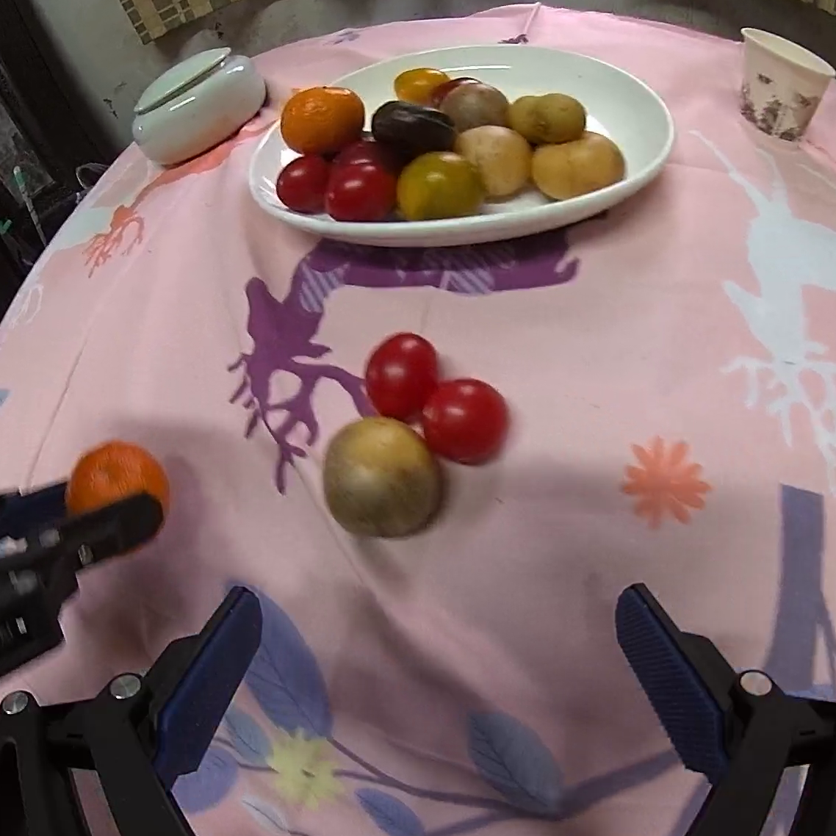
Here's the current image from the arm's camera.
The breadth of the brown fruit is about 41 millimeters.
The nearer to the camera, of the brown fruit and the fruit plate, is the brown fruit.
